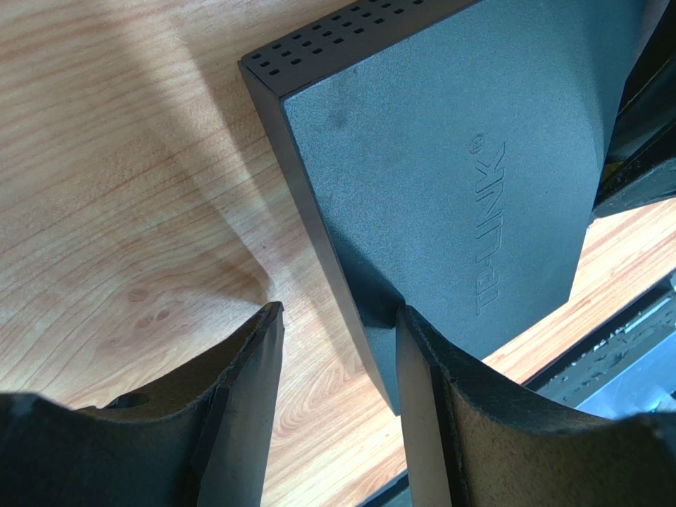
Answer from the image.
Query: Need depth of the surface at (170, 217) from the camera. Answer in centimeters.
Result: Its depth is about 11.6 centimeters.
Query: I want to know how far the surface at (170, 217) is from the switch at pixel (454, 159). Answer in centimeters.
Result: My estimate is 7.4 centimeters.
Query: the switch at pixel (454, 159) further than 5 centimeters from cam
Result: yes
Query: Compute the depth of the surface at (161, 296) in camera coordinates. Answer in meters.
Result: Roughly 0.130 meters from the viewpoint.
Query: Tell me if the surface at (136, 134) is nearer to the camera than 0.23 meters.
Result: yes
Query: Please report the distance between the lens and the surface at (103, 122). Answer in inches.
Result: It's roughly 3.7 inches from the lens.
